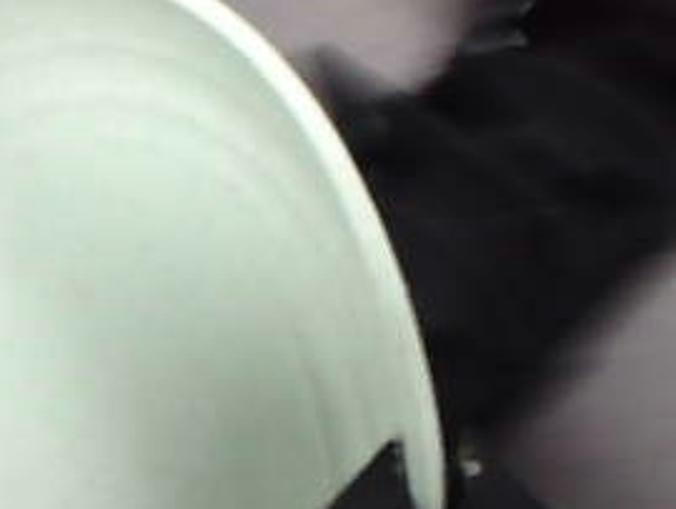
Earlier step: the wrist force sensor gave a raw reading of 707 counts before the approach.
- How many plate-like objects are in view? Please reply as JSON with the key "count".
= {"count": 1}
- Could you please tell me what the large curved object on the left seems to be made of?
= It seems to be made of a smooth, slightly glossy material, perhaps ceramic or plastic.
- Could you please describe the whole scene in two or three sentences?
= A pale green, round-edged object that looks like a plate or shallow dish fills the left side of the view. To its right is a blurry black shape against a dull greyish-mauve background. A small dark pointed shape shows at the bottom edge, overlapping the pale object.
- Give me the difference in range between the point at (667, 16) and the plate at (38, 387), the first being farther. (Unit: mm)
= 145
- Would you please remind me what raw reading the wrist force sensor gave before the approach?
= The wrist force sensor gave a raw reading of 707 counts.
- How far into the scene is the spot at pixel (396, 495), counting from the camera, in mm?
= 112
